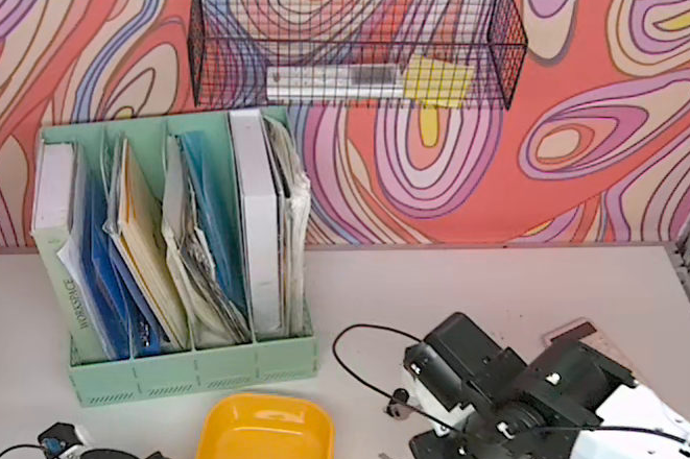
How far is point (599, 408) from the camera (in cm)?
51.7
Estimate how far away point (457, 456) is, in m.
0.662
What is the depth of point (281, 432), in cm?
101.5
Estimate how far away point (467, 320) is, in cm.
61.7
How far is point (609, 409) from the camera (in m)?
0.517
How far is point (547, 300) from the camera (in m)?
1.212
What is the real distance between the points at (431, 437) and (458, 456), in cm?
4.2
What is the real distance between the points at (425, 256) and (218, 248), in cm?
40.6
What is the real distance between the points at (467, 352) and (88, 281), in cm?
51.2
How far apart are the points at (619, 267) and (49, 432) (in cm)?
93.8
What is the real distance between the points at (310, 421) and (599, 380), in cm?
45.9
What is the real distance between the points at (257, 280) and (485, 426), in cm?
51.5
